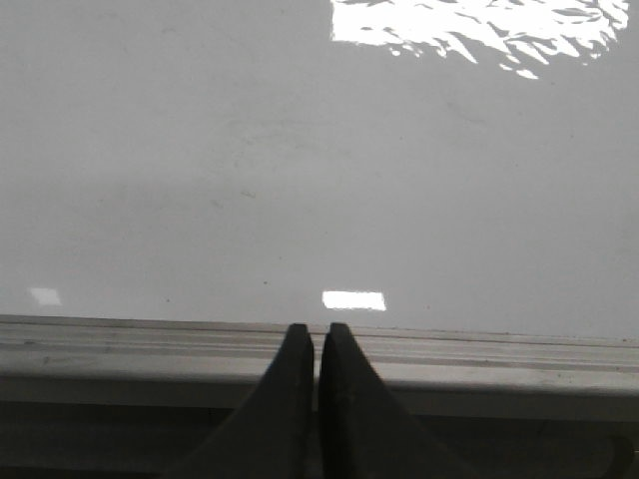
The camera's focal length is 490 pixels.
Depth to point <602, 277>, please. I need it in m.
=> 0.184 meters
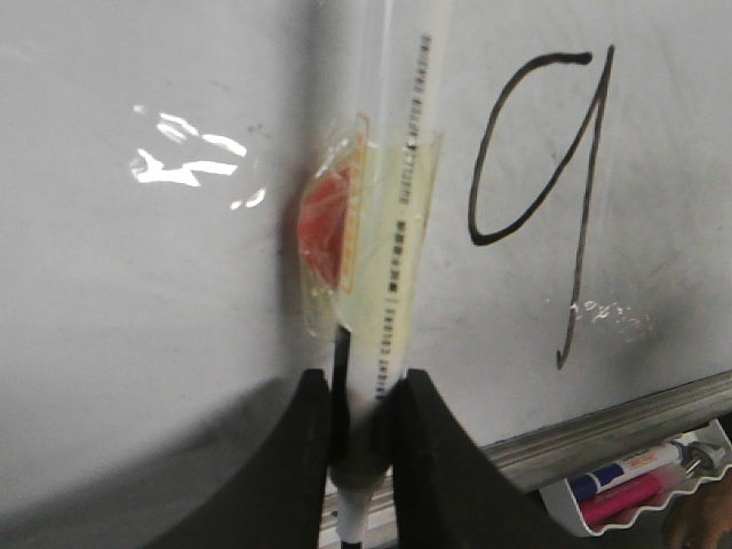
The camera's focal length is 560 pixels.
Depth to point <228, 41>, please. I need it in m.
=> 0.112 meters
